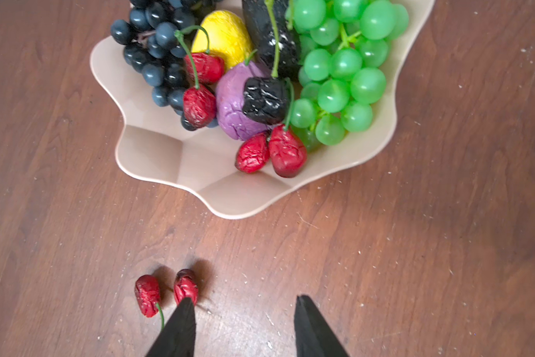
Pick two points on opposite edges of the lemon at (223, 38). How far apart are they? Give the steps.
Physical span ≈ 4.3 cm
Endpoints: (200, 26), (249, 53)
Span in pixels = sqrt((249 - 200)^2 + (53 - 26)^2) = 56 px
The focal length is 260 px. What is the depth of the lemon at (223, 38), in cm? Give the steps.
Distance = focal length * physical span / span in pixels = 260 * 4.3 / 56 = 20.0 cm
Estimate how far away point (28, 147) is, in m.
0.334
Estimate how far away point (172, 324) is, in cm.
7.9
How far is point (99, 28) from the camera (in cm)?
32.9
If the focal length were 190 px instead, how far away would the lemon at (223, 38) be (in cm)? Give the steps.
Distance = focal length * physical span / span in pixels = 190 * 4.3 / 56 = 14.6 cm
